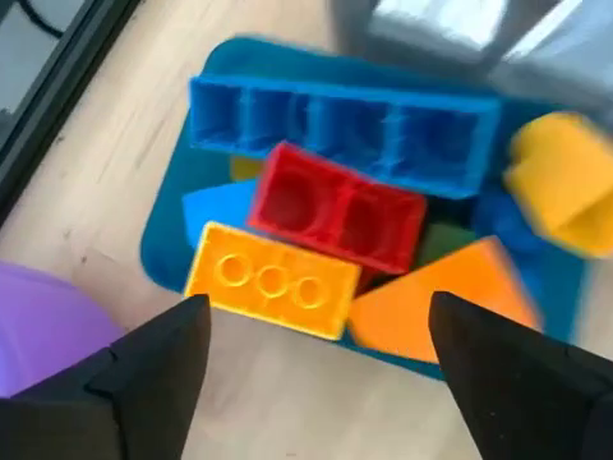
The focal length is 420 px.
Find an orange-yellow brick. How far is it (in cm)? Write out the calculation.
Position in the image: (270, 281)
Endpoints: (195, 258), (350, 305)
Size in pixels = √((350 - 195)² + (305 - 258)²) = 162 px
Physical size ≈ 6.5 cm
Distance from the camera = focal length · physical size / size in pixels = 420 · 6.5 / 162 = 16.9 cm
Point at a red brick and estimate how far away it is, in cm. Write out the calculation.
Position in the image: (339, 212)
Endpoints: (260, 181), (416, 241)
Size in pixels = √((416 - 260)² + (241 - 181)²) = 167 px
Physical size ≈ 6.8 cm
Distance from the camera = focal length · physical size / size in pixels = 420 · 6.8 / 167 = 17.1 cm
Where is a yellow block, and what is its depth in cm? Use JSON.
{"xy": [579, 180], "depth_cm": 14.3}
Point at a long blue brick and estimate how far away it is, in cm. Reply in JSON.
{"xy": [342, 127], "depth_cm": 17.3}
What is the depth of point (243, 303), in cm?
16.6
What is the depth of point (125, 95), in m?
0.279
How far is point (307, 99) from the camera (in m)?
0.177
